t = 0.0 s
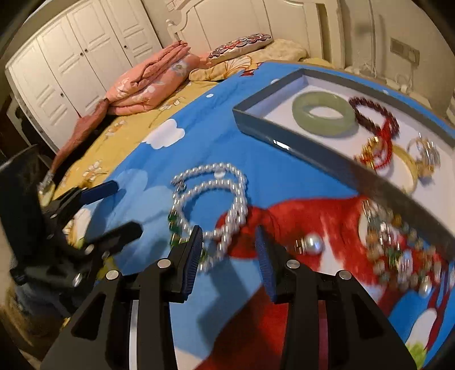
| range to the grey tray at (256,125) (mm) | 172 |
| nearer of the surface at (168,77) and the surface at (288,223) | surface at (288,223) |
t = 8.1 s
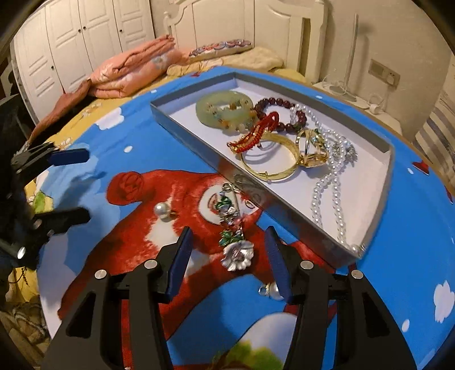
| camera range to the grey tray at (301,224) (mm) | 109 |
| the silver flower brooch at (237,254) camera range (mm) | 112 |
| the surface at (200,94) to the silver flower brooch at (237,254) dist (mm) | 255 |
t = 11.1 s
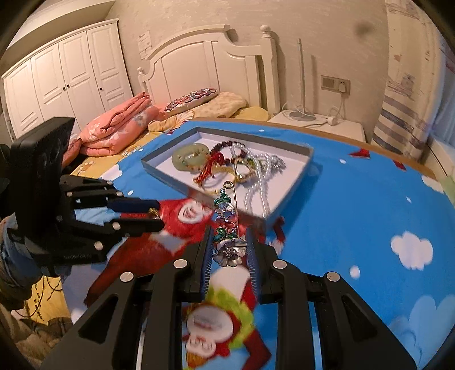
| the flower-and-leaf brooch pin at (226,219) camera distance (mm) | 132 |
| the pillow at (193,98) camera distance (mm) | 957 |
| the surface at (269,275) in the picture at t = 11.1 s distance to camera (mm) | 76 |
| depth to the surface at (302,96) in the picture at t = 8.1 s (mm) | 214 |
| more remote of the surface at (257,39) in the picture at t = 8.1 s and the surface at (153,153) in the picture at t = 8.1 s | surface at (257,39) in the picture at t = 8.1 s |
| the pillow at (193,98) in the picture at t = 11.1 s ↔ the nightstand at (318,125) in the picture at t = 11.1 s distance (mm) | 731 |
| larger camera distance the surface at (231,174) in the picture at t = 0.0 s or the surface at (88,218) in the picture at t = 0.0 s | surface at (88,218) in the picture at t = 0.0 s |
